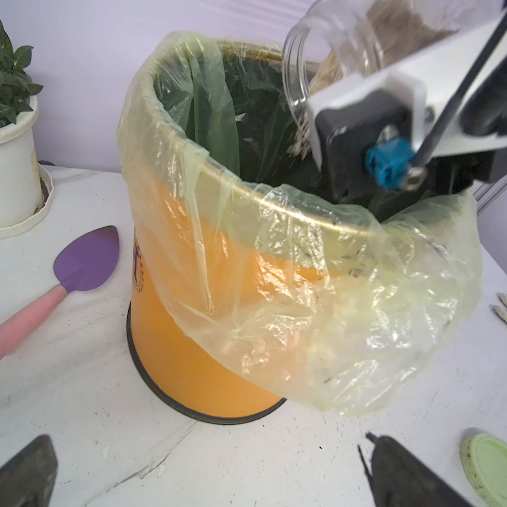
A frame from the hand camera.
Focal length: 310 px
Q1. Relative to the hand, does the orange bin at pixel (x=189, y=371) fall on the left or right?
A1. Left

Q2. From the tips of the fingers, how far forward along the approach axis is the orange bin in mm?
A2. 150mm

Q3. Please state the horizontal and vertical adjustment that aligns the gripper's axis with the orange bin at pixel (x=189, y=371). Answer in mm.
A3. Left: 26mm, down: 109mm

